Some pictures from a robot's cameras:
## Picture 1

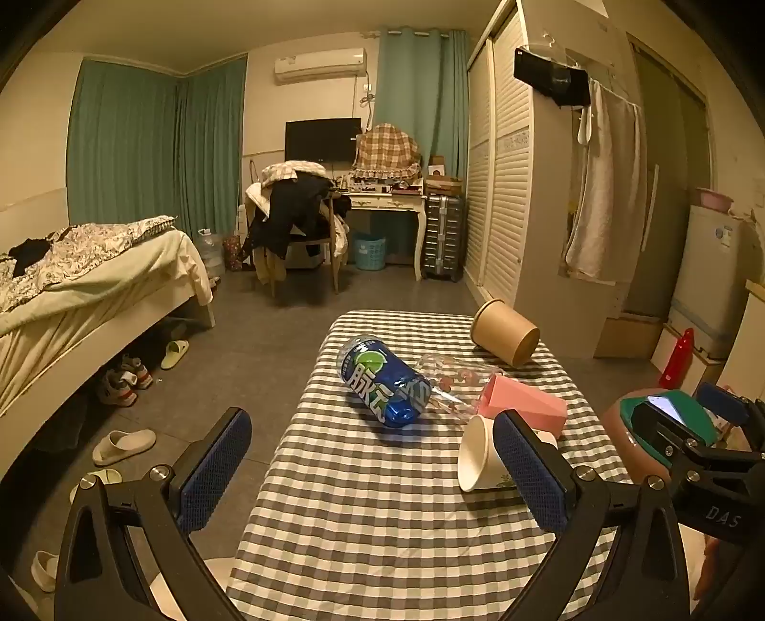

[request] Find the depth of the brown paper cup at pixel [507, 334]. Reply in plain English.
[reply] 40.5 cm from the camera.
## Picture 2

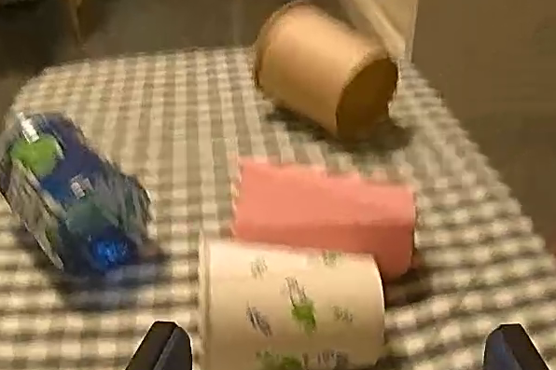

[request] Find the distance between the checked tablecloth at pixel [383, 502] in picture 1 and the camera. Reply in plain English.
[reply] Looks like 23.0 cm.
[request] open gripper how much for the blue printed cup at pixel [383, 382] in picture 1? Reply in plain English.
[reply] I'd estimate 6.3 cm.
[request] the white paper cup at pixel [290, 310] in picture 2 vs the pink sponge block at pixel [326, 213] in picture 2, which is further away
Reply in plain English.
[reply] The pink sponge block.
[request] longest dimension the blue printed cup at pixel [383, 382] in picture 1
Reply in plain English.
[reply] Looks like 12.1 cm.
